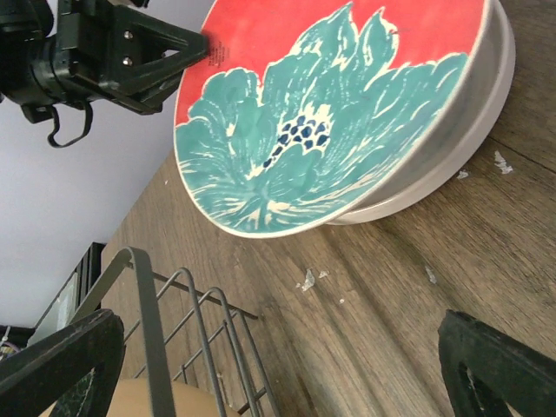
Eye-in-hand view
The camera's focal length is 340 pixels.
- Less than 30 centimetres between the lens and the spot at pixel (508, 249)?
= Yes.
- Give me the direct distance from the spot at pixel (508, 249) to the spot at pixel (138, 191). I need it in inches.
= 23.2
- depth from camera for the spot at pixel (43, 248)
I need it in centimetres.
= 62.4
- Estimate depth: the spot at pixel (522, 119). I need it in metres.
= 0.180
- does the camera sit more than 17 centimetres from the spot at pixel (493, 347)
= No.
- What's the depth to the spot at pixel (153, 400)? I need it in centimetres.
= 12.9
